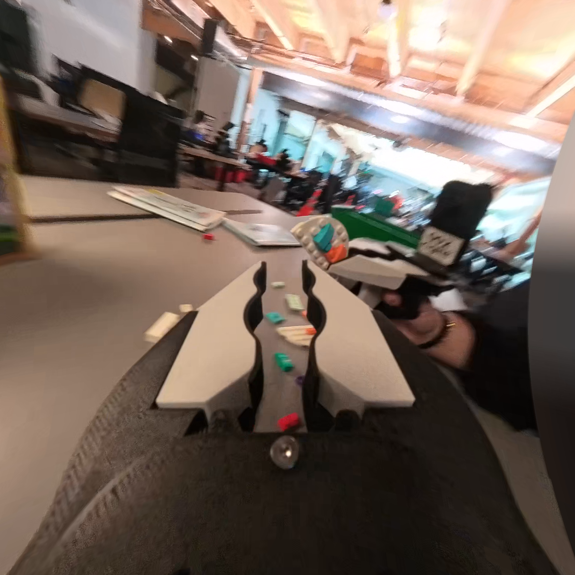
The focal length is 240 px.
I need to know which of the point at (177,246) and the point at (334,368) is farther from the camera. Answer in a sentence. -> Of the two, the point at (177,246) and the point at (334,368), the farther is the point at (177,246).
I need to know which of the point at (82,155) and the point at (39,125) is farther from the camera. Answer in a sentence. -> Of the two, the point at (82,155) and the point at (39,125), the farther is the point at (82,155).
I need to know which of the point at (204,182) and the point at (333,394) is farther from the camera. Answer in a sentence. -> Of the two, the point at (204,182) and the point at (333,394), the farther is the point at (204,182).
